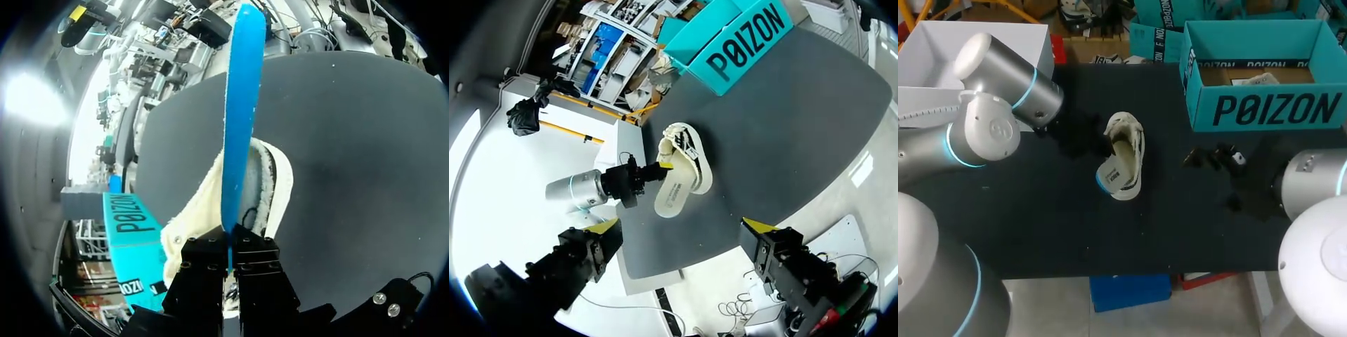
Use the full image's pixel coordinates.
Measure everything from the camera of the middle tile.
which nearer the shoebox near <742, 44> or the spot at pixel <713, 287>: The shoebox near <742, 44>
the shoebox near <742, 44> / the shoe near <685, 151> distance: 0.347 m
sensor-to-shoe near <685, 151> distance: 0.412 m
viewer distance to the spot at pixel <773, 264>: 0.059 m
